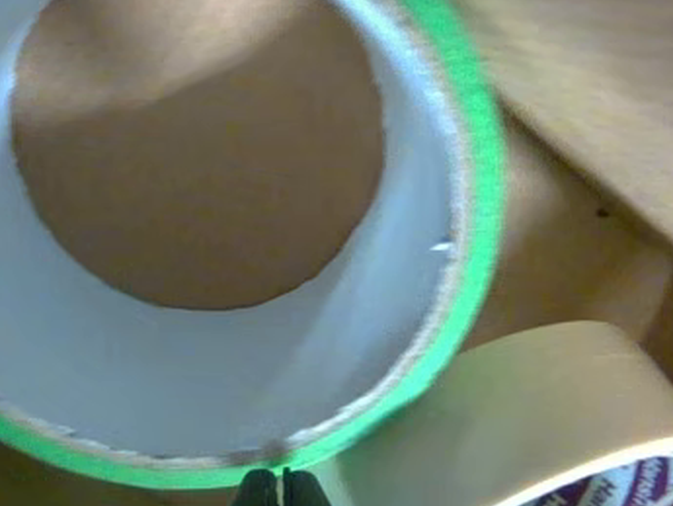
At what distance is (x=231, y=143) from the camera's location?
13.2 cm

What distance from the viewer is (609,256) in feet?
0.505

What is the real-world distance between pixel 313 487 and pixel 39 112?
0.093 meters

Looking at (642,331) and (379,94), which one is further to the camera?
(642,331)

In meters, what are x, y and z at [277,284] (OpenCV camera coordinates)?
(-0.014, 0.007, 0.146)

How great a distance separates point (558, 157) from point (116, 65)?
0.095 m

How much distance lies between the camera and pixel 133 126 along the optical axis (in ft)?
0.420

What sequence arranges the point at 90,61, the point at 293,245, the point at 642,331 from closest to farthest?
the point at 90,61 < the point at 293,245 < the point at 642,331

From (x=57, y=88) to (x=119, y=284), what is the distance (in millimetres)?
45

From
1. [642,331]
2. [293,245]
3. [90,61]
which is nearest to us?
[90,61]

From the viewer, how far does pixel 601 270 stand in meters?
0.155

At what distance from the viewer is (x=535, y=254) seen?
0.497ft

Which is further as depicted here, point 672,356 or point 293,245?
point 672,356

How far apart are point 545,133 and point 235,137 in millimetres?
63

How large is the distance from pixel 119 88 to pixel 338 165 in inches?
1.88

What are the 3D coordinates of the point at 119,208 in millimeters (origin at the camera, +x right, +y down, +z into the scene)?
(-47, -10, 135)

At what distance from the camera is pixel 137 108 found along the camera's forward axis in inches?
4.99

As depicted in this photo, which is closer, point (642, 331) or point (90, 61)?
point (90, 61)

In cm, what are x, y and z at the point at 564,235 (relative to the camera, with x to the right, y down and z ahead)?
(5.2, -0.4, 15.0)

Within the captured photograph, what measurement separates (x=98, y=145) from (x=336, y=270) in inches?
2.27

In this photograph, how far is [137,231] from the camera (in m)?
0.137

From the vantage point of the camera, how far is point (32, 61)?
4.77 inches

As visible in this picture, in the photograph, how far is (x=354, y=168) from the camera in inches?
5.43
